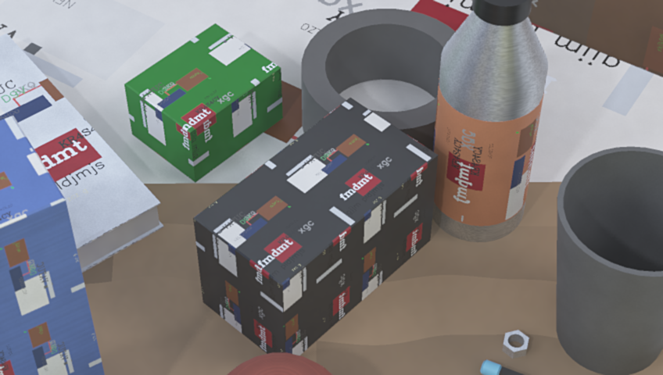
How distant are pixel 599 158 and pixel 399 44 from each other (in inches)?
7.86

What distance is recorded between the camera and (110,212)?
77.8 centimetres

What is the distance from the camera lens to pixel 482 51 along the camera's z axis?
2.281 ft

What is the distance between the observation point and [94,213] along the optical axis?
0.777 meters

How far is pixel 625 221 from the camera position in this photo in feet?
2.398

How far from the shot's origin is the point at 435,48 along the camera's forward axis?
2.756 ft

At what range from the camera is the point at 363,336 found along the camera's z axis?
749mm

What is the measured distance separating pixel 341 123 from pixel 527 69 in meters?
0.110

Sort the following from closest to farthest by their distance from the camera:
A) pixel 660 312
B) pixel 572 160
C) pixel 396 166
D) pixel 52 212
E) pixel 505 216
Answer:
pixel 52 212
pixel 660 312
pixel 396 166
pixel 505 216
pixel 572 160

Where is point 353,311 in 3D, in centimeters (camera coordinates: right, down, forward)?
(1.2, 6.9, 76.0)

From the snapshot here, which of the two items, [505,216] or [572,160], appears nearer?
[505,216]

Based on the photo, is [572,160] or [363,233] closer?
[363,233]

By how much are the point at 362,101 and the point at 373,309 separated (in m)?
0.165

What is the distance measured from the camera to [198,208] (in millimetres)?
809

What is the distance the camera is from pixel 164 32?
91.3 cm

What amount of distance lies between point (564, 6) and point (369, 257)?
45.8 centimetres

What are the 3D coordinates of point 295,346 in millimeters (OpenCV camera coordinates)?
(-19, 85, 729)
